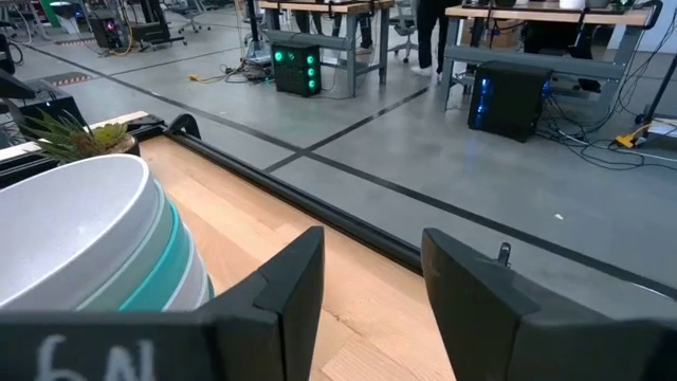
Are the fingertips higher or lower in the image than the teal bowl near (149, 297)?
Higher

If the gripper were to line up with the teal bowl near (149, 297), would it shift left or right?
Left

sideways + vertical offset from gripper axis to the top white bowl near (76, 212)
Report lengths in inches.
8 in left, 2 in down

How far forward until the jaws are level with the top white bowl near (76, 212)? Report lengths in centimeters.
13 cm

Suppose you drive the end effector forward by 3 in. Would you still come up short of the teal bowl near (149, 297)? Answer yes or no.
No

